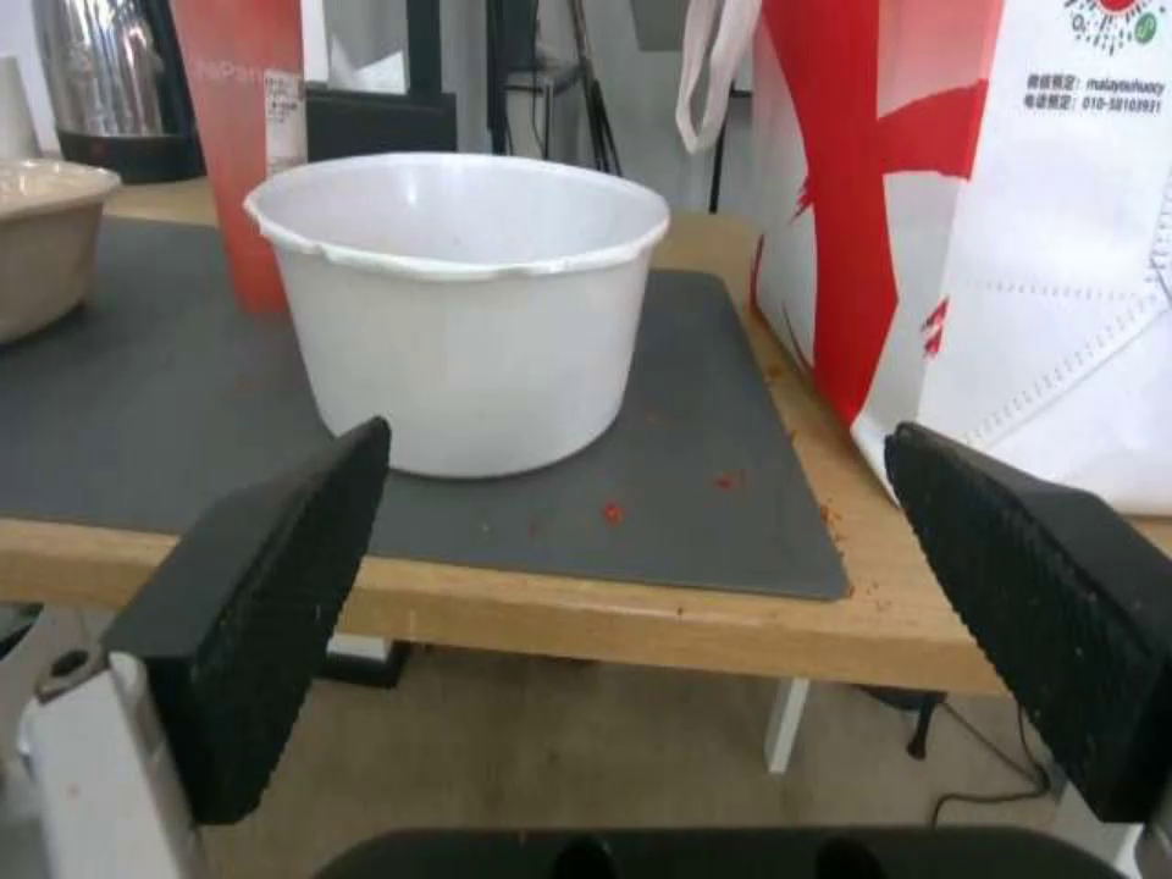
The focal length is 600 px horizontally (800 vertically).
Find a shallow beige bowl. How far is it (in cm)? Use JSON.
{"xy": [43, 238], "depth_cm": 36.5}
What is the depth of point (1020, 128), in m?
0.263
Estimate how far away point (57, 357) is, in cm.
37.6
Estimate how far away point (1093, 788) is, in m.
0.075
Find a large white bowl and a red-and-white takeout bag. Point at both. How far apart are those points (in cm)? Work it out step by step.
Large white bowl: pixel (458, 307), depth ≈ 25.4 cm
Red-and-white takeout bag: pixel (977, 220), depth ≈ 27.5 cm
Gap across the image ≈ 23.9 cm
Depth gap = 27.5 - 25.4 = 2.1 cm
Distance = √(gap across the image² + depth gap²) = √(23.9² + 2.1²) = 24.0 cm
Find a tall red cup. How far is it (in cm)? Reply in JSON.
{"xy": [244, 136], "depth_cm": 40.3}
